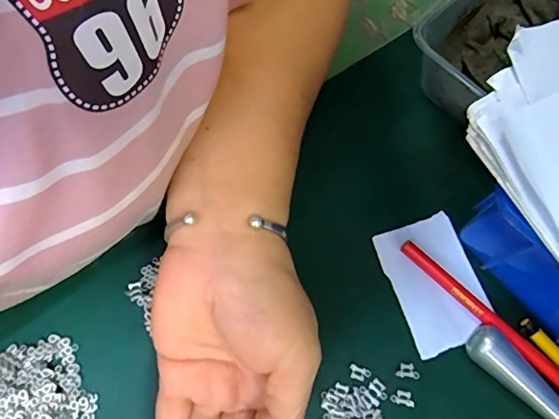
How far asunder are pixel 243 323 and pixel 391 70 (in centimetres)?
22.2

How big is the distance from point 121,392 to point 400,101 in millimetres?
259

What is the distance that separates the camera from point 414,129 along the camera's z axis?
1.124 feet

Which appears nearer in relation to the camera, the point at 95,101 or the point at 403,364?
the point at 95,101

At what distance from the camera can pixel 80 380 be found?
0.906ft

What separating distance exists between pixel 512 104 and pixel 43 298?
0.277 meters

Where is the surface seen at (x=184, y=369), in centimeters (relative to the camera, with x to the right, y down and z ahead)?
(-4.6, 7.5, 23.8)

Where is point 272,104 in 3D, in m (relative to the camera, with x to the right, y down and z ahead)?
(-0.004, -0.054, 0.241)

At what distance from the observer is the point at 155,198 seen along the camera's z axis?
0.758ft

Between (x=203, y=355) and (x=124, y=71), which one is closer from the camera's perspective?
(x=124, y=71)

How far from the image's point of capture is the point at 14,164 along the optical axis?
0.167 metres

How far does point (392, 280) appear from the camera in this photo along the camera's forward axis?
307 millimetres

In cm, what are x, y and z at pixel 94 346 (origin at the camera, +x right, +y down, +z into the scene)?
(-10.7, 7.7, 28.3)

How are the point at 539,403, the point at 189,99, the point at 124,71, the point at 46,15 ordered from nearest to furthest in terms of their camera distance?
the point at 46,15, the point at 124,71, the point at 189,99, the point at 539,403

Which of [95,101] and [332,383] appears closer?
[95,101]

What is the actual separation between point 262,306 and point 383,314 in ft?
0.380

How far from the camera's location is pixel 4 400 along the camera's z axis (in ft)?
0.858

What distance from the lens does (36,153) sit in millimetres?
165

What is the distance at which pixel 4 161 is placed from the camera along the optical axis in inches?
6.56

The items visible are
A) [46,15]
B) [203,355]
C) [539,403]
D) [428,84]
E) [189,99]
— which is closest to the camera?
[46,15]

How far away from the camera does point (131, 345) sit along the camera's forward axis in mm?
284

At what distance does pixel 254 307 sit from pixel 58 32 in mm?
131

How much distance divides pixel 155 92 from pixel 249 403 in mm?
155
